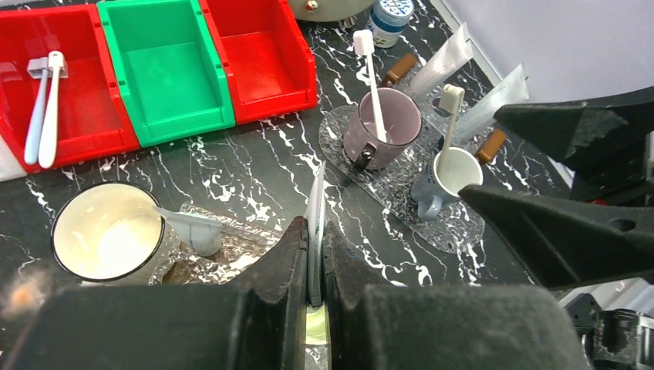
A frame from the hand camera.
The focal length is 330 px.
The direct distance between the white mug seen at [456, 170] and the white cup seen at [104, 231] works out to 39.9 cm.
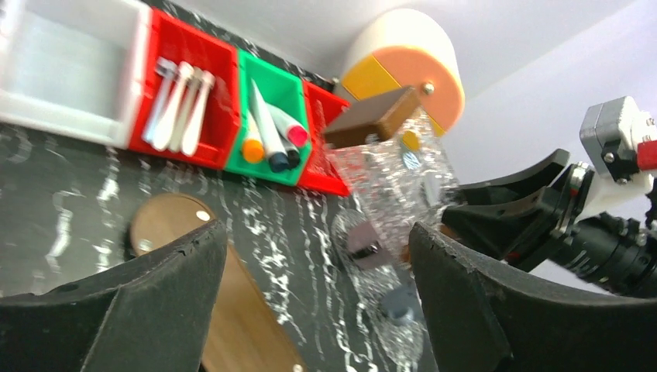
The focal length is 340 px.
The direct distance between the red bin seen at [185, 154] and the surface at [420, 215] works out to 27.6 cm.
